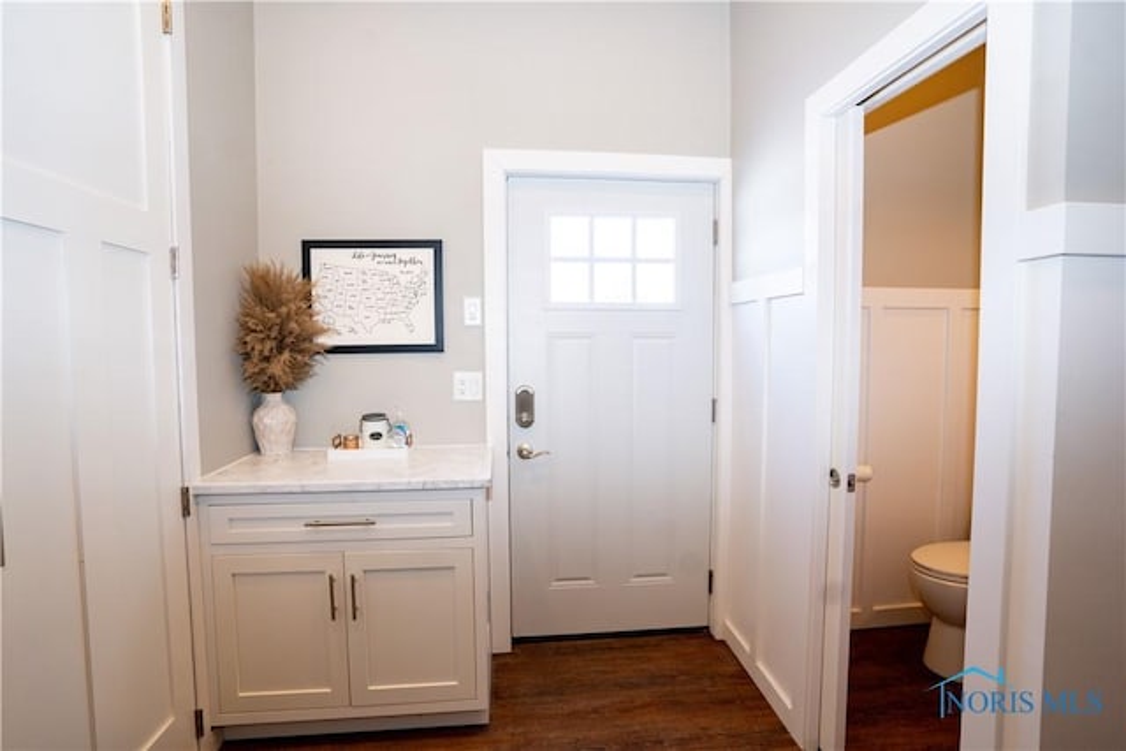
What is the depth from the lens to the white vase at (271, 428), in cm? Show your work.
Opposite edges: (274, 392), (274, 457)
Actual size parallel to the image plane ≈ 23.5 cm
Apparent size = 457 - 392 = 65 px
Focal length ≈ 520 px
Distance from the camera = focal length * actual size / apparent size = 520 * 23.5 / 65 = 188.0 cm
